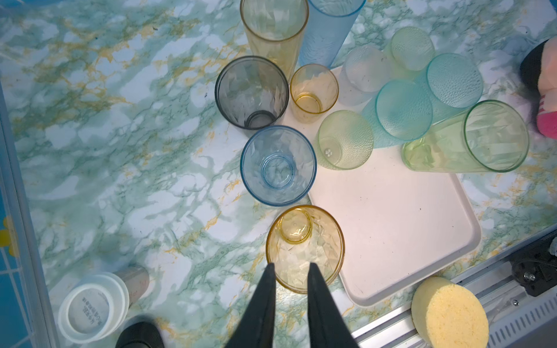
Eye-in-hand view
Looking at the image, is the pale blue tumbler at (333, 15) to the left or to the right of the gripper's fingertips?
Right.
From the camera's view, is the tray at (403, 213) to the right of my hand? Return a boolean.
True
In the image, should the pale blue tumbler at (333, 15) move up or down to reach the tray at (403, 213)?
Down.
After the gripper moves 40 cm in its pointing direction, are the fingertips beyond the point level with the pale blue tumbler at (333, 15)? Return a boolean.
True
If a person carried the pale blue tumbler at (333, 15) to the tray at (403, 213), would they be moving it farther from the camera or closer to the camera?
Farther.
